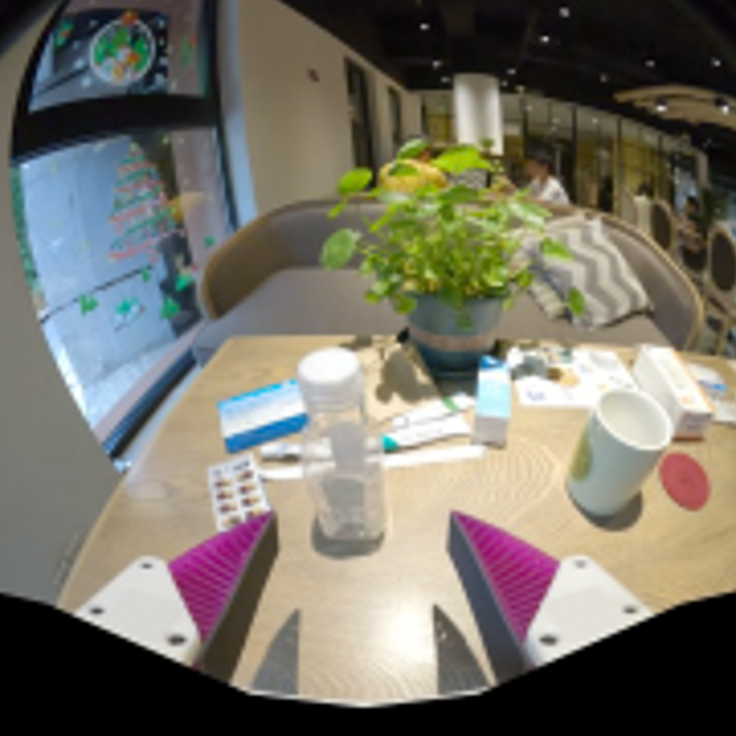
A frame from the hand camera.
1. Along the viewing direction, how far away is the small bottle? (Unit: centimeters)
36.9
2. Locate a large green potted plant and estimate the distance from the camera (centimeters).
(447, 235), 37.8 centimeters
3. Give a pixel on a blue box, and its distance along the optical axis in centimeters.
(263, 415), 38.6 centimeters
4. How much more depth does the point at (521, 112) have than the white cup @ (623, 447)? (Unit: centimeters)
407.2
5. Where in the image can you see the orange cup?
no orange cup visible
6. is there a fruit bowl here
no
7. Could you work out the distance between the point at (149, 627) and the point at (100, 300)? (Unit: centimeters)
112.7
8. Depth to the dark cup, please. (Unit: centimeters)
not in the image
